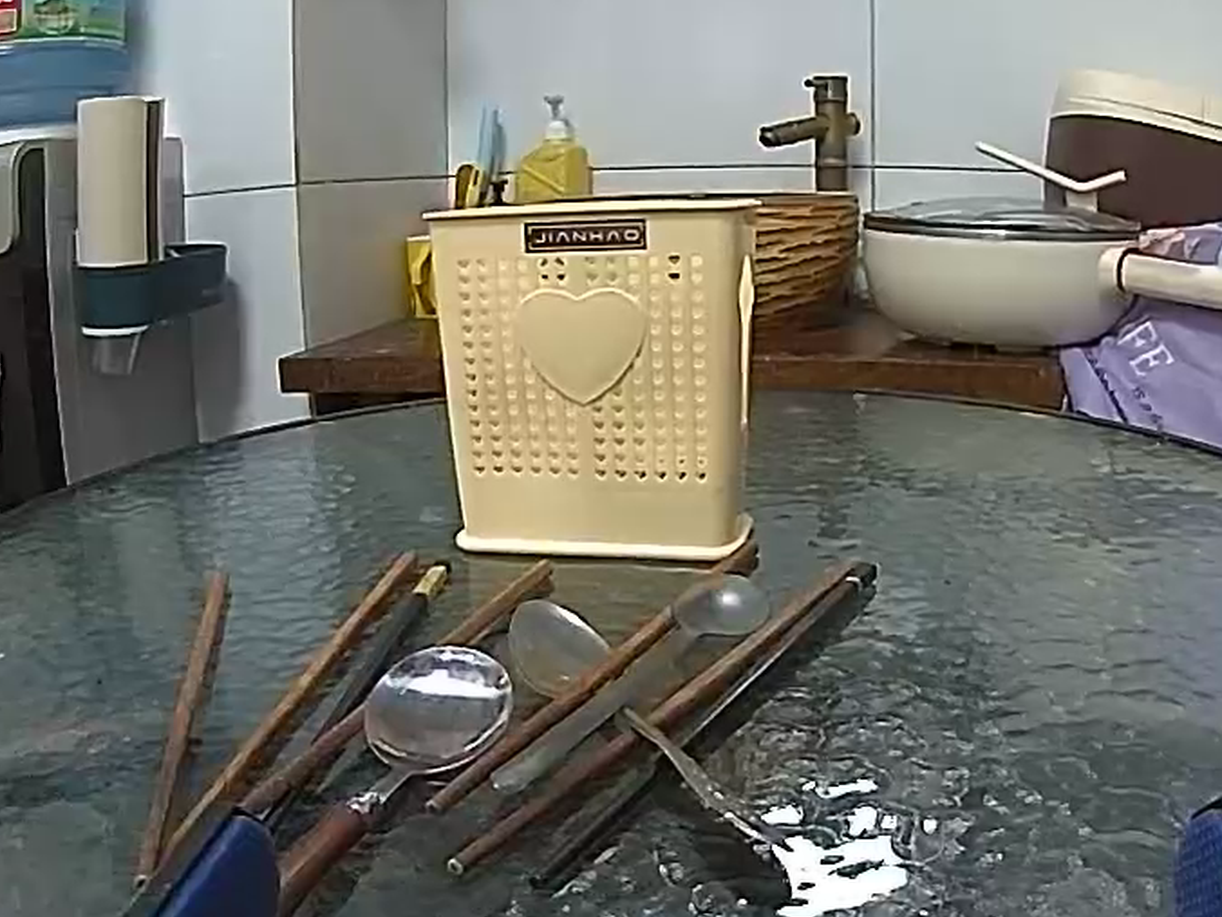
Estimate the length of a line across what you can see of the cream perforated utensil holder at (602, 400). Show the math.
Actual size: about 13.5 cm
Edge pixels: (445, 380), (747, 380)
Size in pixels = 747 - 445 = 302 px
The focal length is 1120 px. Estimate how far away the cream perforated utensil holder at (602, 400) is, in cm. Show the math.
Distance = focal length * actual size / size in pixels = 1120 * 13.5 / 302 = 50.1 cm
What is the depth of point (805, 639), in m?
0.42
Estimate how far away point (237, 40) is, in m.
1.09
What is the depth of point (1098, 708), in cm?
35.7
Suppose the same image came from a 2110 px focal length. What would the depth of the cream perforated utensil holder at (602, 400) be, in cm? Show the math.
Distance = focal length * actual size / size in pixels = 2110 * 13.5 / 302 = 94.3 cm
